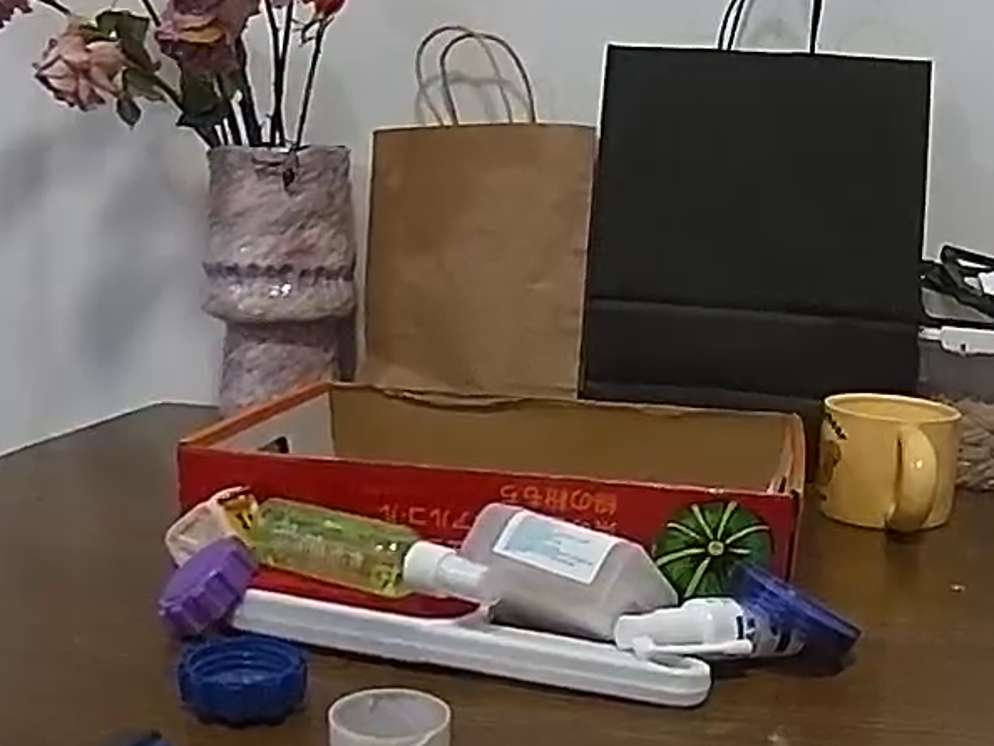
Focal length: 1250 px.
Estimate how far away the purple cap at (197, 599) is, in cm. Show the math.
Real size ≈ 5.3 cm
Edge pixels: (177, 638), (231, 538)
Size in the image = sqrt((231 - 177)^2 + (638 - 538)^2) = 114 px
Distance from the camera = focal length * real size / size in the image = 1250 * 5.3 / 114 = 58.1 cm
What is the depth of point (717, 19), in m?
1.00
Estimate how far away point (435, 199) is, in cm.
102.9
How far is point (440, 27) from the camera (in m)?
1.05
